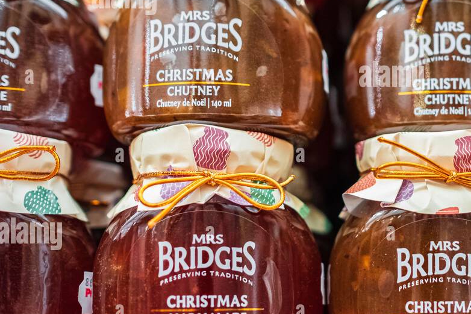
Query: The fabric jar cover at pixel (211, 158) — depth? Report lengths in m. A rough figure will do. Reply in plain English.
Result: The range from the camera to the fabric jar cover at pixel (211, 158) is 0.43 m.
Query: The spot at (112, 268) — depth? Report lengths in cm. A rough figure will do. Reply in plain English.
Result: Seen from the camera, the spot at (112, 268) lies at a depth of 43 cm.
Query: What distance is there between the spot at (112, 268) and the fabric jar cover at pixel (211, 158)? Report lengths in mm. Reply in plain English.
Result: Measured point to point, the spot at (112, 268) and the fabric jar cover at pixel (211, 158) are 45 mm apart.
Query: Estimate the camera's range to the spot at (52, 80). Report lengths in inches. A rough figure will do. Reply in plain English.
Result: The spot at (52, 80) is at a depth of 18 in.
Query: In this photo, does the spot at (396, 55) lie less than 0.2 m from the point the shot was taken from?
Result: Nope.
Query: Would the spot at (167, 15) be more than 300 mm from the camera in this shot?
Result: Yep.
